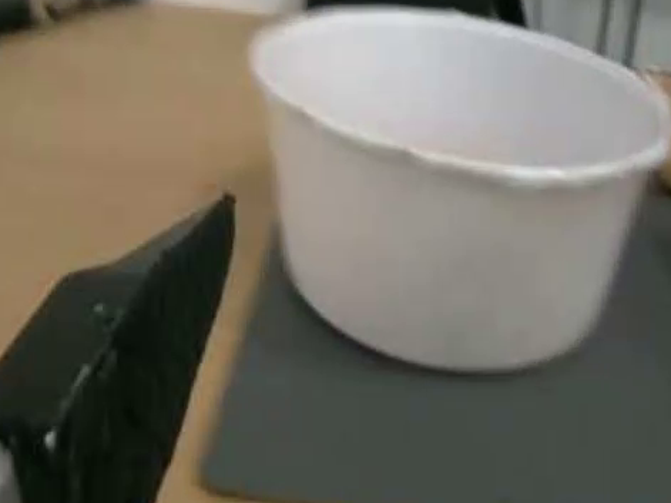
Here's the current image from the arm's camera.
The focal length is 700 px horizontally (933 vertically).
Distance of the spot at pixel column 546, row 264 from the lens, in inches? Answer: Approximately 12.0 inches.
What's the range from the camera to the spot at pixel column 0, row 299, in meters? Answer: Approximately 0.372 meters.
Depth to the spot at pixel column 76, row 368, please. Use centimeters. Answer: Approximately 8.6 centimeters.
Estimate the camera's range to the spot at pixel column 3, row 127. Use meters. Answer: Approximately 0.534 meters.
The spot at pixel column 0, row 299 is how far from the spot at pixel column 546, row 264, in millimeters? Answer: Approximately 269 millimeters.
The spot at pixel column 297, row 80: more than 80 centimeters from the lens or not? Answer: No.
